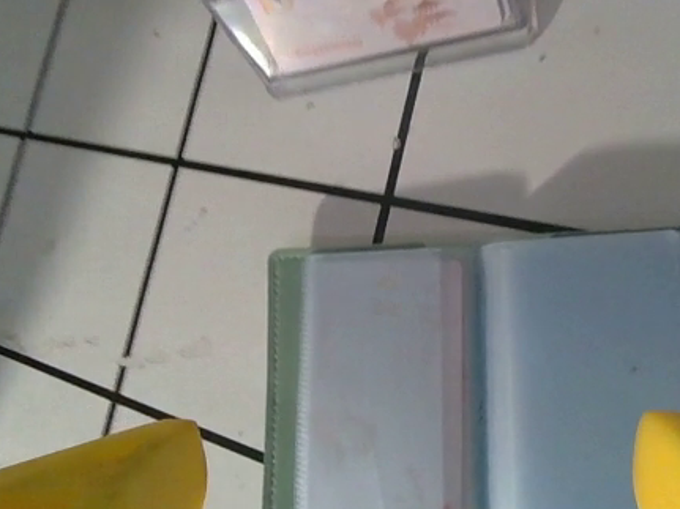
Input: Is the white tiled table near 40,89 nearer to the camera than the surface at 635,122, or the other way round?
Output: the surface at 635,122
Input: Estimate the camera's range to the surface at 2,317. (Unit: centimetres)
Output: 30.6 centimetres
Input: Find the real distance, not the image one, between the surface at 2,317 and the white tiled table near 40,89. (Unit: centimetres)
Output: 11.2 centimetres
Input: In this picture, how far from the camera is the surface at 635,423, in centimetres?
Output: 16.6 centimetres
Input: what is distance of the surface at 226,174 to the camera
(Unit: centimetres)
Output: 25.6 centimetres
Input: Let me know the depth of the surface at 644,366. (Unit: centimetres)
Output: 16.6 centimetres
